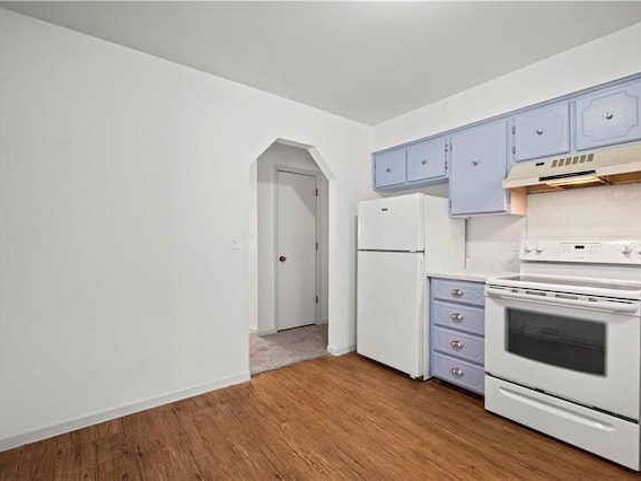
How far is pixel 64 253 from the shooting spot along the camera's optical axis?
2103 mm

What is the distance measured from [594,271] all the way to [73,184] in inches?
135

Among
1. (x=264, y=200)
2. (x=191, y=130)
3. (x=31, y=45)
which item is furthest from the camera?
(x=264, y=200)

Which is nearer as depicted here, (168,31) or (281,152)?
(168,31)

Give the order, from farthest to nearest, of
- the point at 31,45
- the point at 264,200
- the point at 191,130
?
the point at 264,200, the point at 191,130, the point at 31,45

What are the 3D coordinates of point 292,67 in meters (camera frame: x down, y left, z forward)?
(-1.30, 0.21, 2.56)

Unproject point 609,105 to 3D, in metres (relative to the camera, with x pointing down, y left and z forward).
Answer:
(-0.84, -1.80, 2.12)

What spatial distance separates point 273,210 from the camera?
14.3 ft

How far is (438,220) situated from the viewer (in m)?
2.98

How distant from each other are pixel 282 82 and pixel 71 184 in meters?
1.70

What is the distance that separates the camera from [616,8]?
1.91 meters

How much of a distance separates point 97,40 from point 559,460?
3702 mm

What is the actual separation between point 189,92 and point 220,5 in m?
0.84

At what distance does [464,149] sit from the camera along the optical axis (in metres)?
2.88

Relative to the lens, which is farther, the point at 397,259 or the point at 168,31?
the point at 397,259

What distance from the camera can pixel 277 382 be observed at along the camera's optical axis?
2.85 m

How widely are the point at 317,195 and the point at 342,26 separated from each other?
276 cm

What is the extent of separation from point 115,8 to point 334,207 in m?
2.29

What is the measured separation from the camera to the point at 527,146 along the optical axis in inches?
97.7

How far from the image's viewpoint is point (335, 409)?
7.87 feet

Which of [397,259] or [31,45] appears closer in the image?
[31,45]

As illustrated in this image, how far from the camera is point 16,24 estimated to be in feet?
6.41

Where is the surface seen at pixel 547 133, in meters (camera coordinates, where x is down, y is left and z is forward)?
(-0.74, -1.59, 2.38)
